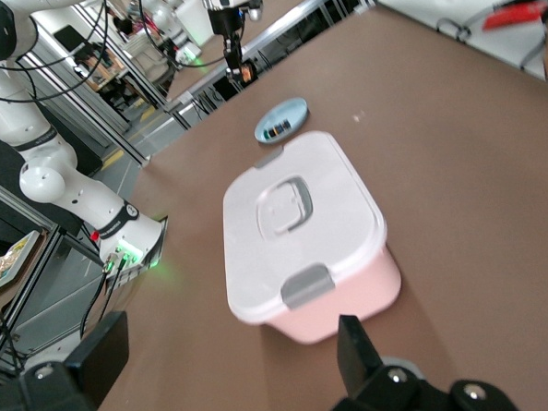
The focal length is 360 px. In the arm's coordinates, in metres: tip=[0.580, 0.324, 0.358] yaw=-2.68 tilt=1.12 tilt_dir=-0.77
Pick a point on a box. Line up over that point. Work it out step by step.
Box: pixel (331, 247)
Where the gripper would land: below the image
Gap right in the image ≈ -0.017 m
Gap up in the image ≈ 0.212 m
Image right, in the arm's axes = (cos(yaw), sin(yaw)) = (cos(-2.68), sin(-2.68)) = (-0.895, -0.445)
Image up, in the arm's axes = (-sin(yaw), cos(yaw)) = (0.445, -0.895)
Move = gap right × image right + gap up × image up = -0.017 × (-0.895, -0.445) + 0.212 × (0.445, -0.895) = (0.110, -0.182) m
Target = tip + move = (0.580, 0.324) + (0.110, -0.182) = (0.690, 0.142) m
Length of the move = √(0.110² + (-0.182)²) = 0.213 m
Already lined up (within 0.02 m)? 0.213 ≥ 0.02, so no
